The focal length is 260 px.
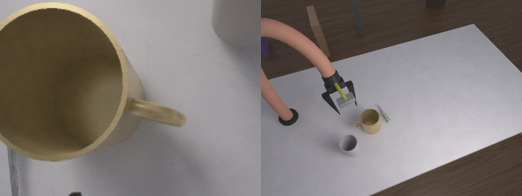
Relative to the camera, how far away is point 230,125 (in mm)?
228

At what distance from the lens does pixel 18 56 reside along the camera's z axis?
0.189 meters

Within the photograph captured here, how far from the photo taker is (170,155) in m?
0.233

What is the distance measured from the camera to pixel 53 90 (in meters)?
0.250

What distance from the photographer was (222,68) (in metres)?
0.235

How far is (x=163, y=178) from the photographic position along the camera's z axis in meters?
0.231

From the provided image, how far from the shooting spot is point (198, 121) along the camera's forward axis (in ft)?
0.764
